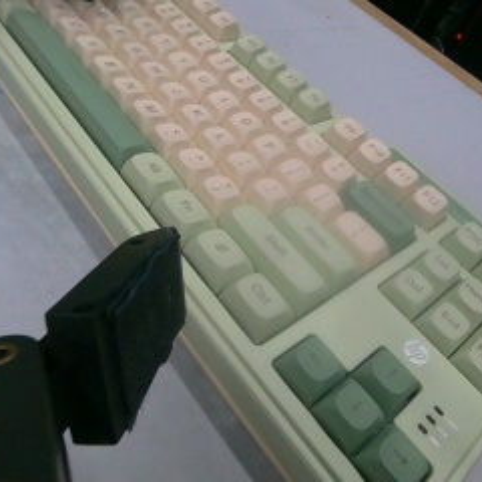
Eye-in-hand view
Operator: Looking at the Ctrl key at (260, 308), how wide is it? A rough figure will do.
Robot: Approximately 17 mm
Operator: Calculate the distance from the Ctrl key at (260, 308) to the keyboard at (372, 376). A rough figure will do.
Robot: Approximately 44 mm
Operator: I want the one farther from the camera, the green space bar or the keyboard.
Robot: The green space bar
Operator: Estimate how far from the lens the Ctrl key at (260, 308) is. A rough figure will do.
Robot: Approximately 148 mm
